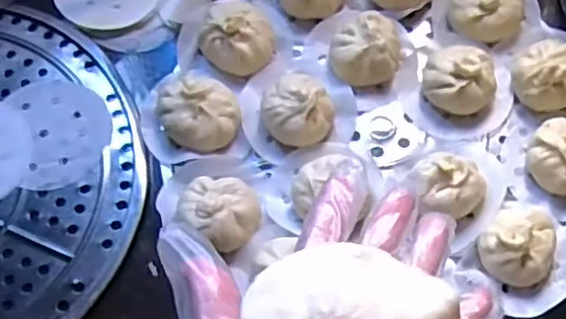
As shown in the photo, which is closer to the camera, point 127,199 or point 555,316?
point 555,316

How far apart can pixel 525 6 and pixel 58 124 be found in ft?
1.33

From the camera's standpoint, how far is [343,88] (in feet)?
1.85

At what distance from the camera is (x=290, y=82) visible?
0.54 meters

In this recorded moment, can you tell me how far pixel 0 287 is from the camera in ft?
1.70

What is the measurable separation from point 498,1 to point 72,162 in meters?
0.37

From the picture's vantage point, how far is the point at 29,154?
1.873 ft

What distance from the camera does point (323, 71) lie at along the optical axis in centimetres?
58.7

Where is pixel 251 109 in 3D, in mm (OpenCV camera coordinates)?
(-24, -39, 558)

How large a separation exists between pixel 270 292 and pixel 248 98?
1.026 ft

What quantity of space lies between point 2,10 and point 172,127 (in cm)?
20.8

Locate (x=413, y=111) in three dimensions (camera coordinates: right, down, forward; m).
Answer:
(0.110, -0.040, 0.558)

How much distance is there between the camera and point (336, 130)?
1.838 feet

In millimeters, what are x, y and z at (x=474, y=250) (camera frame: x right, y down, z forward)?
(144, 68, 486)

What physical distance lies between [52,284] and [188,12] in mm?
253

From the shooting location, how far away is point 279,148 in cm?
55.0

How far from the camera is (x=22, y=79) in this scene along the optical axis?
612 millimetres

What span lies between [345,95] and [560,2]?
0.23 meters

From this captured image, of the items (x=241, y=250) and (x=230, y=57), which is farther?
(x=230, y=57)

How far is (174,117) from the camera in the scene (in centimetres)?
54.3
